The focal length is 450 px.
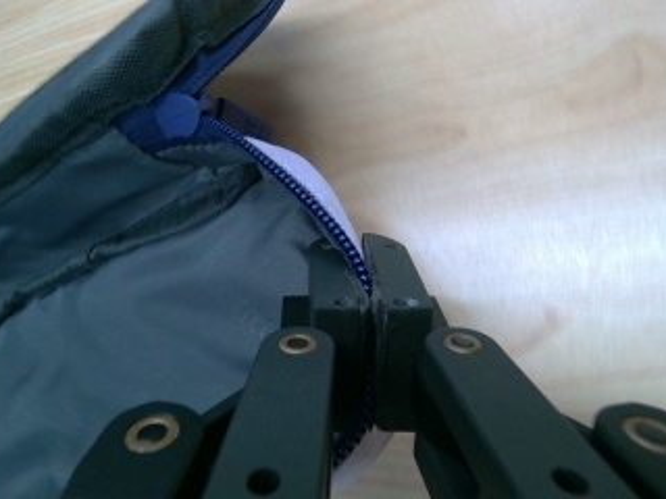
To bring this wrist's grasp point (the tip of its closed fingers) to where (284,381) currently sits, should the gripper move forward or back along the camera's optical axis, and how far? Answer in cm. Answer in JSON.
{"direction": "back", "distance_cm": 5.0}

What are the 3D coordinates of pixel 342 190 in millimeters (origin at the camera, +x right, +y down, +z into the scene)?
(3, -21, 158)

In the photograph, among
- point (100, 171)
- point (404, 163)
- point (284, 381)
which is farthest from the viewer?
point (100, 171)

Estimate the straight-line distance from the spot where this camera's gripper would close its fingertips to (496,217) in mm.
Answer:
51

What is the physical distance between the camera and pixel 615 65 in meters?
0.131

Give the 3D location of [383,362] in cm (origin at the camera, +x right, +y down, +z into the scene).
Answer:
(0.9, 2.0, 8.2)

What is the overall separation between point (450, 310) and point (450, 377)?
71 millimetres

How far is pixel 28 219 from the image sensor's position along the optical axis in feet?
0.615

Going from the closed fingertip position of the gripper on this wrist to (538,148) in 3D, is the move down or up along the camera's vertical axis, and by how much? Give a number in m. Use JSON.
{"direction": "up", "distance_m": 0.036}

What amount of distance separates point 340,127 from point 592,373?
10.9 centimetres

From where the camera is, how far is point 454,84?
15.0cm

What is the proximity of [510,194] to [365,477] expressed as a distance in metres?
0.091

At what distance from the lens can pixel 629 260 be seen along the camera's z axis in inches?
4.69

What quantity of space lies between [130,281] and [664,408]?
0.183 meters

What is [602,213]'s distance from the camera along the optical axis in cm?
12.4

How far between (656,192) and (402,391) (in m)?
0.091

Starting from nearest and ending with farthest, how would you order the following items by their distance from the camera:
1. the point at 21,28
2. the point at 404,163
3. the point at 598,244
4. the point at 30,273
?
the point at 598,244
the point at 404,163
the point at 30,273
the point at 21,28

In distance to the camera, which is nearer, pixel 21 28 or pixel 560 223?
pixel 560 223

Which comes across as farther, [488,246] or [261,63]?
[261,63]

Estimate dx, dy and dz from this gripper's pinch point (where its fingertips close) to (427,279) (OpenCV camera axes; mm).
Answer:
(24, 3, 27)

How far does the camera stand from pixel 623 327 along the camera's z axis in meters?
0.117

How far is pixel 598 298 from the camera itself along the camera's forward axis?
0.394ft

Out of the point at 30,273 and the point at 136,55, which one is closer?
the point at 136,55

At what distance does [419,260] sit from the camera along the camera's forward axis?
142 mm

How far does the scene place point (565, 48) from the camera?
0.138 m

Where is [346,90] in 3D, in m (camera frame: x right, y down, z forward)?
(0.005, -0.059, 0.166)

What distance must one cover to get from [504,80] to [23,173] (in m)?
0.183
